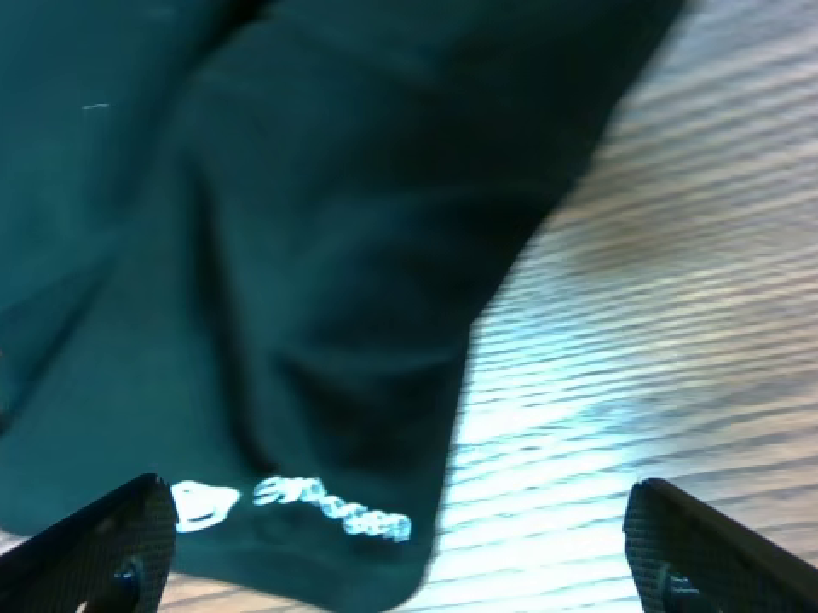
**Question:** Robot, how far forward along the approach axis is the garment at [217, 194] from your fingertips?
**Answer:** Roughly 6.7 centimeters

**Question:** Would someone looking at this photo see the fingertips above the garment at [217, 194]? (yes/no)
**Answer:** No

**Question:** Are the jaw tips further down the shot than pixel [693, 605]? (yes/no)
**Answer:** No

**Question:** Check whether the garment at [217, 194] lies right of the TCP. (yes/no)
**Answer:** No

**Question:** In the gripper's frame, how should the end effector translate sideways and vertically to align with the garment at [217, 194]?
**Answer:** 4.6 centimeters to the left, 3.8 centimeters up

